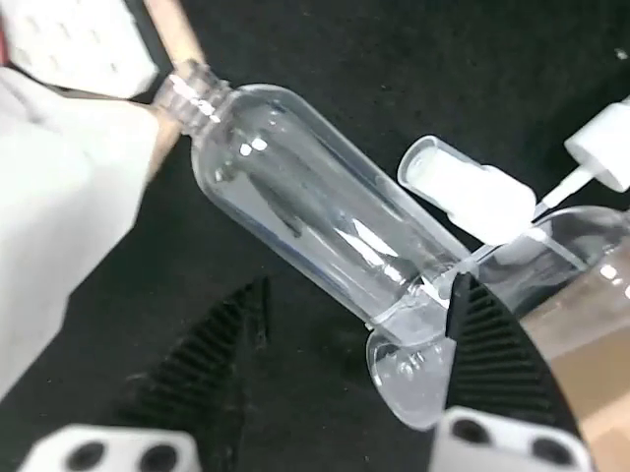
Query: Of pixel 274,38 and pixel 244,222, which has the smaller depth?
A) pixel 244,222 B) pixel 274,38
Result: B
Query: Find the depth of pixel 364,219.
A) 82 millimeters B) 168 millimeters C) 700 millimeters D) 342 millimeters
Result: B
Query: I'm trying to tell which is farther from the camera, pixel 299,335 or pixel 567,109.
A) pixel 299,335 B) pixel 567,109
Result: A
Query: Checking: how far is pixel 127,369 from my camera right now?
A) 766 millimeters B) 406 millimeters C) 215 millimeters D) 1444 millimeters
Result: C
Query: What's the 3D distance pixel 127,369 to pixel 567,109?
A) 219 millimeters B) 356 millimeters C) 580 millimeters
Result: A
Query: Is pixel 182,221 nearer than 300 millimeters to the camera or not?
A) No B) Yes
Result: B
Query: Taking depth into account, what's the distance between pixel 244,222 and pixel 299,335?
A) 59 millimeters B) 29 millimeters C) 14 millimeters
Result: A
